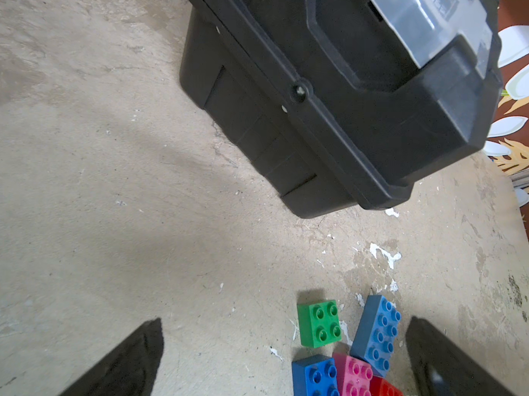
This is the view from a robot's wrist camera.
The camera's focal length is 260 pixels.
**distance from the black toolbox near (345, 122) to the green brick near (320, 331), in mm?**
I get 162 mm.

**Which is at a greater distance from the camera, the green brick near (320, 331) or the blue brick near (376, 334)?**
I think the blue brick.

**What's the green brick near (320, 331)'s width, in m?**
Looks like 0.036 m.

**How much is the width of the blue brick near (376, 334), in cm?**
Something like 3.9 cm.

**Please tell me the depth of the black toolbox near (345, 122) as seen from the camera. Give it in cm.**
Roughly 16.3 cm.

